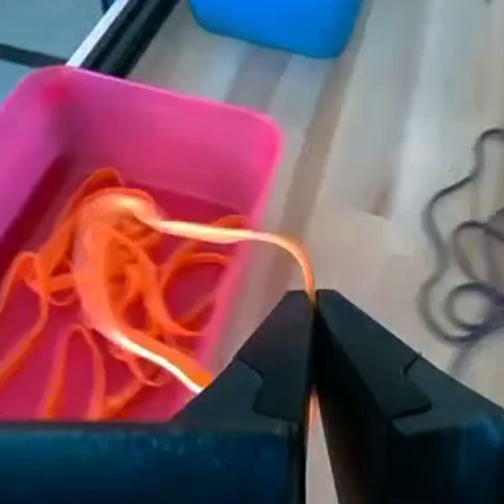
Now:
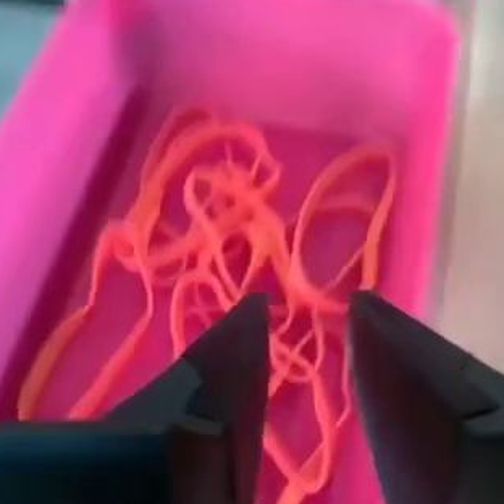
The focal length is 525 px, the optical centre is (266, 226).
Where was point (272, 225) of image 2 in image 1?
[149, 269]
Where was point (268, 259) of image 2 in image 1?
[141, 294]
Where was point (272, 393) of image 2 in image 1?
[128, 393]
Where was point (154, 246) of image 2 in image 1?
[55, 275]
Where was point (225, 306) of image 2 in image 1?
[102, 325]
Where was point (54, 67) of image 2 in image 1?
out of view
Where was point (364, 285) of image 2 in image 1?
[213, 318]
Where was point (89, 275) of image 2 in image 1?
[2, 294]
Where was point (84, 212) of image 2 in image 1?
[5, 244]
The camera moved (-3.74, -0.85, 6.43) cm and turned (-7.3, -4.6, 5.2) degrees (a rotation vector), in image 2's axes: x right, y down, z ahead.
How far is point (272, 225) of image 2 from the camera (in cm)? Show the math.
Same point in image 1: (149, 269)
Lens distortion: small
Without the rotation = (149, 269) rotated by (7.3, 4.6, -5.2) degrees = (194, 210)
Parallax in x = 194 - 272 = -78 px
Pixels from centre = 194 - 266 = -72 px
Depth = (focal length × move right - pixels from centre × move ahead) / parallax = (525 × (-3.74) - (-72) × 6.43) / (-78) = (-1963.5 - (-462.96)) / (-78) = -1500.54 / (-78) = 19.2 cm
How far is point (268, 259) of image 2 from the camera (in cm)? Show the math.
Same point in image 1: (141, 294)
Lens distortion: small
Without the rotation = (141, 294) rotated by (7.3, 4.6, -5.2) degrees = (189, 235)
Parallax in x = 189 - 268 = -79 px
Pixels from centre = 189 - 266 = -77 px
Depth = (focal length × move right - pixels from centre × move ahead) / parallax = (525 × (-3.74) - (-77) × 6.43) / (-79) = (-1963.5 - (-495.11)) / (-79) = -1468.39 / (-79) = 18.6 cm
